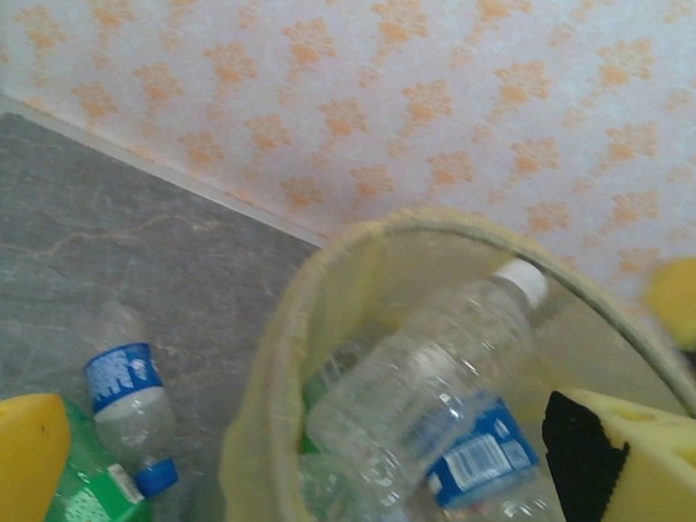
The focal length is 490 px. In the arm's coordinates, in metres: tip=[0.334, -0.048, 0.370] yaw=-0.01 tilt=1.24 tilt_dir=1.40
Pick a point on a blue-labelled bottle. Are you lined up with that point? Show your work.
Blue-labelled bottle: pixel (128, 397)
Going straight down, the gripper lands: below the picture
Offset right in the picture: about -0.012 m
Offset up in the picture: about 0.129 m
Picture right, in the arm's axes = (cos(yaw), sin(yaw)) = (cos(-0.01), sin(-0.01)) = (1.000, -0.010)
Picture up, in the arm's axes = (-sin(yaw), cos(yaw)) = (0.010, 1.000)
Move = offset right * picture right + offset up * picture up = -0.012 * (1.000, -0.010) + 0.129 * (0.010, 1.000) = (-0.011, 0.129) m
Goal = tip + move = (0.334, -0.048) + (-0.011, 0.129) = (0.323, 0.081) m
Distance to move = sqrt((-0.011)^2 + 0.129^2) = 0.129 m
Lined up (within 0.02 m)? 0.129 >= 0.02, so no
